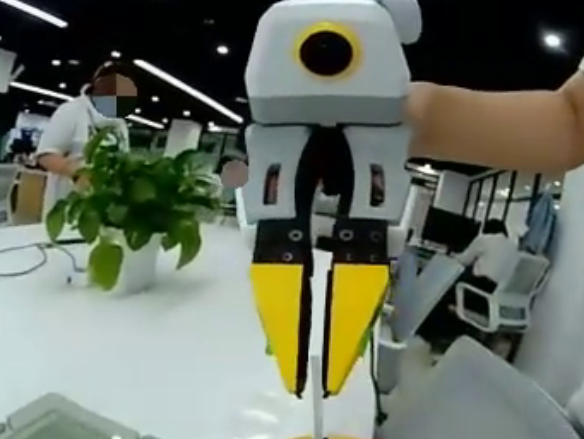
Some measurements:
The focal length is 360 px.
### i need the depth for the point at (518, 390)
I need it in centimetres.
23.3 centimetres.

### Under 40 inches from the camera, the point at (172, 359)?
Yes.

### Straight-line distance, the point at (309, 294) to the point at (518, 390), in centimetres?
23.5 centimetres.

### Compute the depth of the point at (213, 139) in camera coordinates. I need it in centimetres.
547.2 centimetres.

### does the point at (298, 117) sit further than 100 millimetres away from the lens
Yes.

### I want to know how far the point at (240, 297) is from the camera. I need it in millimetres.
801 millimetres.

